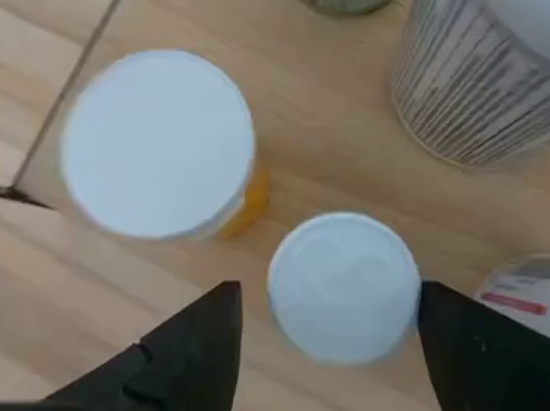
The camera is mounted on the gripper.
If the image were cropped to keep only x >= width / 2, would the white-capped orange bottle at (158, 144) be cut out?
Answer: yes
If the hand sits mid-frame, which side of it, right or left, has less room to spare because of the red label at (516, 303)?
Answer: right
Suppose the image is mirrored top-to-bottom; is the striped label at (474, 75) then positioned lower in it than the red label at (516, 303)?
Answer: yes
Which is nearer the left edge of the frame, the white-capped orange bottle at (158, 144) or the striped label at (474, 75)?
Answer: the white-capped orange bottle
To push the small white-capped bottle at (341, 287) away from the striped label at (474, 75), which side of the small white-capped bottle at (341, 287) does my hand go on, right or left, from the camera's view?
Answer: right
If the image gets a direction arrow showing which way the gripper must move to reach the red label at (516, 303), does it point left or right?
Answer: right
